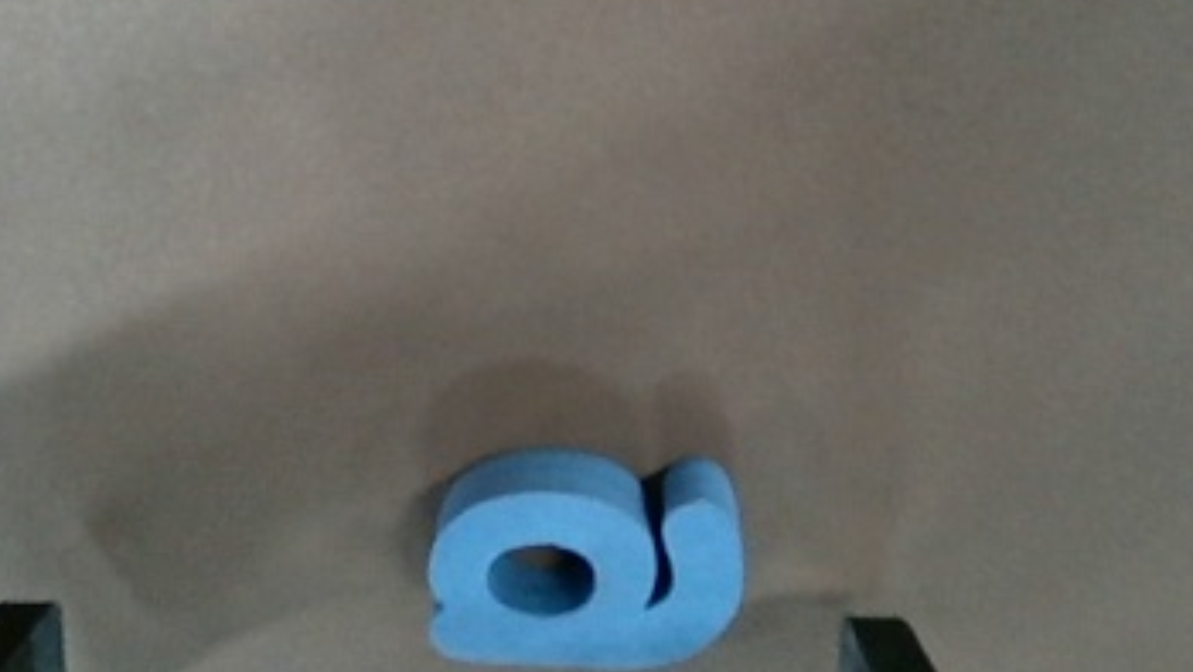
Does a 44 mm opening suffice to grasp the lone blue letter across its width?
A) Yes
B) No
A)
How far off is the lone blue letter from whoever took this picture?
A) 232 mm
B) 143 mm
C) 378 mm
B)
